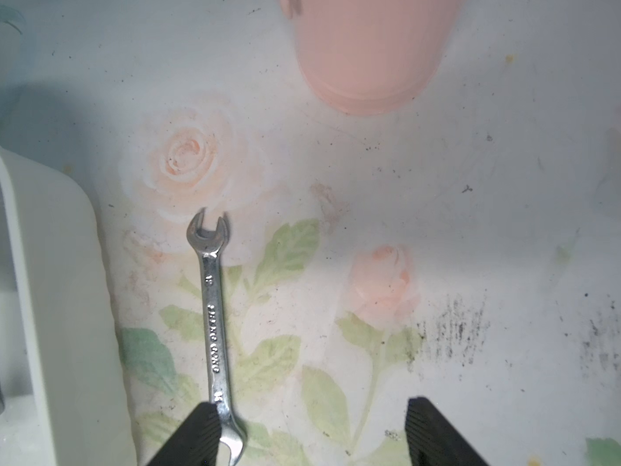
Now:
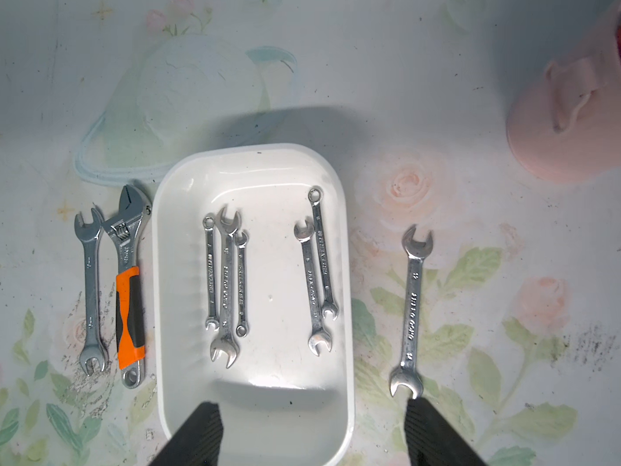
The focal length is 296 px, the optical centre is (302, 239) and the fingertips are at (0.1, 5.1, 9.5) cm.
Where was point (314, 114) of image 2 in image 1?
[54, 85]
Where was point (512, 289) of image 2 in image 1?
[341, 273]
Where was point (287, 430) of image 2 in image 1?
out of view
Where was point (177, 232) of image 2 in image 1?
out of view
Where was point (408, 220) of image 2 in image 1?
[194, 204]
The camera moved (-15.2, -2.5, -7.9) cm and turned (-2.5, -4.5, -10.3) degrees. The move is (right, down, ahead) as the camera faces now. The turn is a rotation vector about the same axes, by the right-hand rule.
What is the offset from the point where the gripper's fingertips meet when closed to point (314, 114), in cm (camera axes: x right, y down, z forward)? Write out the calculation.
Same point in image 1: (54, 85)
Lens distortion: small
Corrected for the turn = (54, 85) rotated by (2.5, 4.5, 10.3) degrees = (116, 39)
Parallax in x = 116 − 314 = -198 px
Pixels from centre = 116 − 302 = -186 px
Depth = (focal length × move right − pixels from centre × move ahead) ÷ parallax = (296 × (-15.2) − (-186) × (-7.9)) ÷ (-198) = (-4499.2 − 1469.4) ÷ (-198) = -5968.6 ÷ (-198) = 30.1 cm
Right of the camera ≈ 1.1 cm
Down from the camera ≈ -11.9 cm
From the fingertips = (right, down, depth) − fingertips = (1.1, -11.9, 30.1) − (0.1, 5.1, 9.5) = (1.0, -17.0, 20.6) cm
Between the fingers? no
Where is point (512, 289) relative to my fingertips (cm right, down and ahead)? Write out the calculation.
Same point in image 1: (341, 273)
Lens distortion: small
Corrected for the turn = (341, 273) rotated by (2.5, 4.5, 10.3) degrees = (359, 269)
Parallax in x = 359 − 512 = -153 px
Pixels from centre = 359 − 302 = 57 px
Depth = (focal length × move right − pixels from centre × move ahead) ÷ parallax = (296 × (-15.2) − 57 × (-7.9)) ÷ (-153) = (-4499.2 − (-450.3)) ÷ (-153) = -4048.9 ÷ (-153) = 26.5 cm
Right of the camera ≈ 18.8 cm
Down from the camera ≈ 4.1 cm
From the fingertips = (right, down, depth) − fingertips = (18.8, 4.1, 26.5) − (0.1, 5.1, 9.5) = (18.7, -1.0, 17.0) cm
Between the fingers? no
